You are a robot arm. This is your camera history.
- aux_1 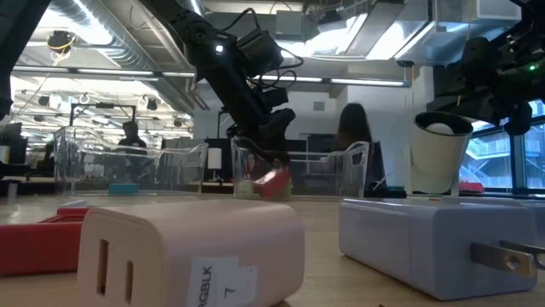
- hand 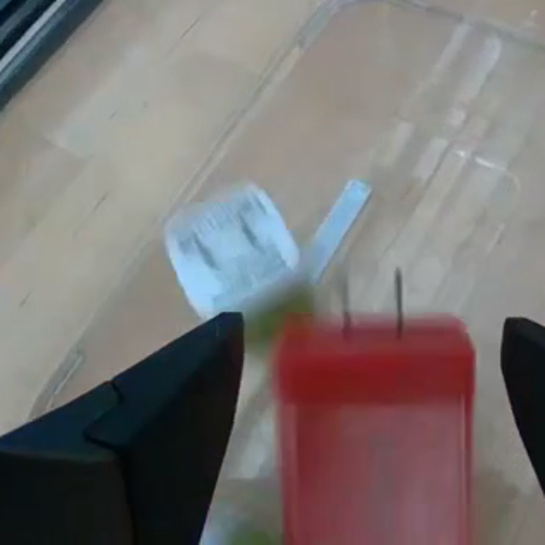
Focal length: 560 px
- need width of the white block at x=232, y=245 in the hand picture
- Close to 1.3 in.
